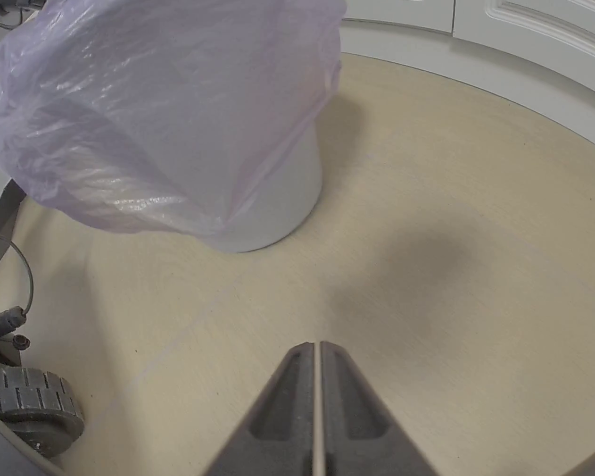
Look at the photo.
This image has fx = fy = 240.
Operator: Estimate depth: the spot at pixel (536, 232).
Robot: Approx. 188 millimetres.
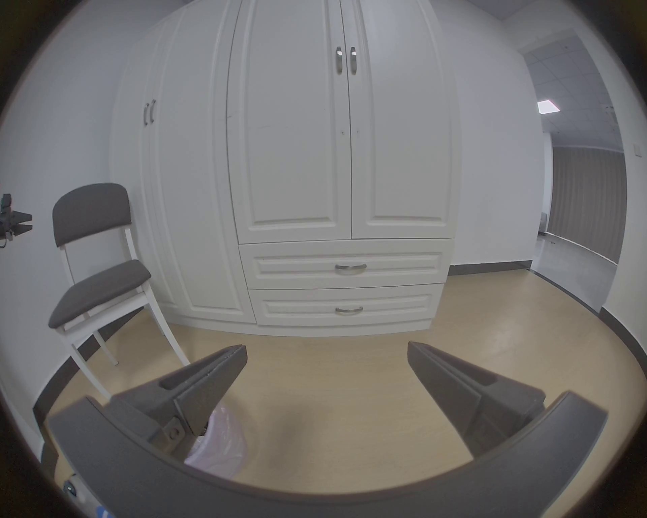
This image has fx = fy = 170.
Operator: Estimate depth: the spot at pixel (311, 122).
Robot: Approx. 445 millimetres.
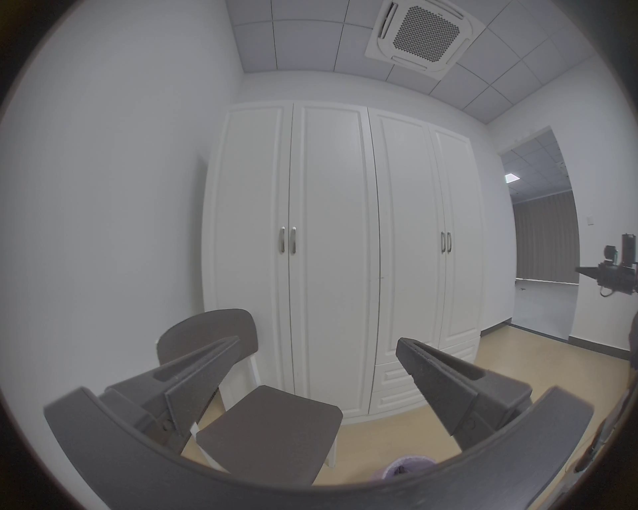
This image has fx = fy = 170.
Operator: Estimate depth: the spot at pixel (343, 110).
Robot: Approx. 730 millimetres.
